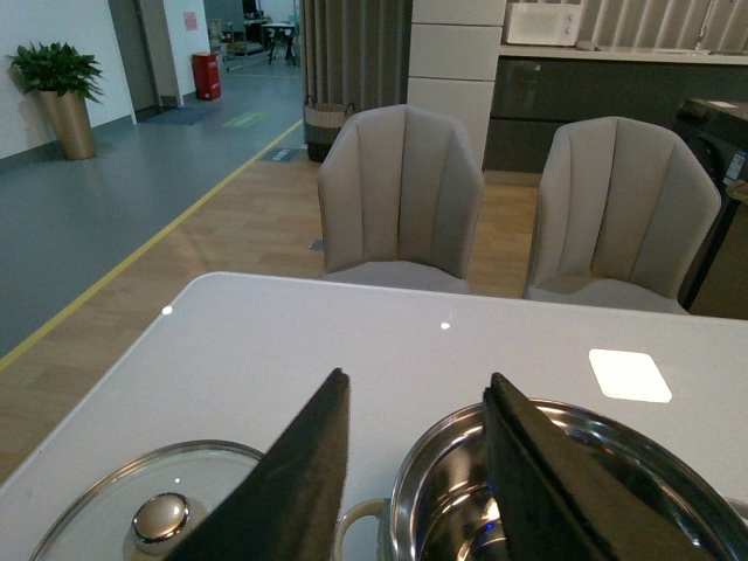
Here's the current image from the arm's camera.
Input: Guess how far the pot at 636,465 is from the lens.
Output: 13.9 inches
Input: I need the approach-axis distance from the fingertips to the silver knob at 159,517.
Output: 6.1 inches
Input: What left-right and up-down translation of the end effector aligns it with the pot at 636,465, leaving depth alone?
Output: 7.6 inches right; 8.9 inches down
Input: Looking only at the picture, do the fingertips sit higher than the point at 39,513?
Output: yes
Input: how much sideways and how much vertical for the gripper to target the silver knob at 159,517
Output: 7.1 inches left; 11.0 inches down
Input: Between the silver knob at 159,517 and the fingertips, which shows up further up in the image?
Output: the fingertips
